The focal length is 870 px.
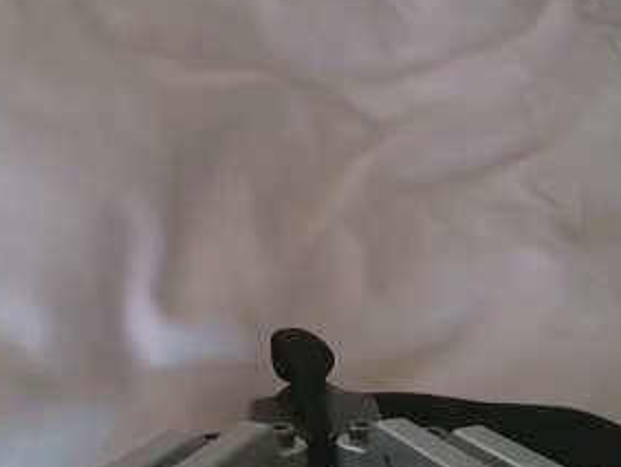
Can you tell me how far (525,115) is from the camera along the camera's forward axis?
1.364ft

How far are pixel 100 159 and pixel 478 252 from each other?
13.8 cm

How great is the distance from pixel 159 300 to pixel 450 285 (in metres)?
0.10

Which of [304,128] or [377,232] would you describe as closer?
[377,232]

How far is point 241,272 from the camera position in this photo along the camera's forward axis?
0.24 meters

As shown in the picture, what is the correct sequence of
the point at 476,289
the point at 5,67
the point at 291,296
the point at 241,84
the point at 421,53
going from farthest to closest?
the point at 421,53 → the point at 241,84 → the point at 476,289 → the point at 291,296 → the point at 5,67

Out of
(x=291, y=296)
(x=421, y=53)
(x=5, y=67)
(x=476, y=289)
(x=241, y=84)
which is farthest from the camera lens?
(x=421, y=53)

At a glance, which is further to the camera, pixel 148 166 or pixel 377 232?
pixel 377 232

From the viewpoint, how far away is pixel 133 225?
22.5 cm

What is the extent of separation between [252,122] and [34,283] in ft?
0.40

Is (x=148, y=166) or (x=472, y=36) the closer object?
(x=148, y=166)

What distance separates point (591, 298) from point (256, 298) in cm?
12.7

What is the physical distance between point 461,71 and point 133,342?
26.7cm

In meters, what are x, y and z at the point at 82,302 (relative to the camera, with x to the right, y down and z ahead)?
(-0.053, 0.016, 0.201)

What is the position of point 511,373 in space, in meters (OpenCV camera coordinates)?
(0.059, 0.041, 0.259)

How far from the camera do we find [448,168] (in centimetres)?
35.2

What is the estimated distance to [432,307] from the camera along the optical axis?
269 mm

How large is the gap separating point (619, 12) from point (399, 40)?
257mm

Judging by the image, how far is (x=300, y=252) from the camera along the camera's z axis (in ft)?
0.86

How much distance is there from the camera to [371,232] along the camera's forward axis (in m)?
0.29

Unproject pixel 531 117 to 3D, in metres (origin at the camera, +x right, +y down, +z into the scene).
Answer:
(0.104, -0.055, 0.416)

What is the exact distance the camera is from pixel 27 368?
18.1 cm

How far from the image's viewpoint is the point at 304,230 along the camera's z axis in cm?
27.1
